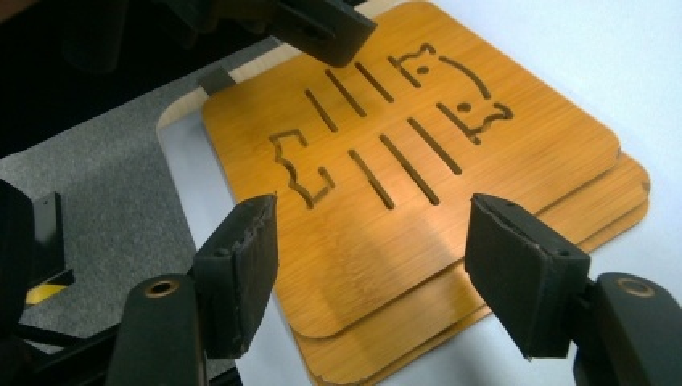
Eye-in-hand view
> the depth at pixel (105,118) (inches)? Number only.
53.2
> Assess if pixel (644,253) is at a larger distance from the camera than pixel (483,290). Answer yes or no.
yes
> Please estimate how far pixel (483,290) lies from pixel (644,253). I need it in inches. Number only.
3.0
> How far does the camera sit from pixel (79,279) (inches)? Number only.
40.0
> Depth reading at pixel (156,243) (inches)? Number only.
40.4
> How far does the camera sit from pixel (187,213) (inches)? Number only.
6.6
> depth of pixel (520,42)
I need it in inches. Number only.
7.2
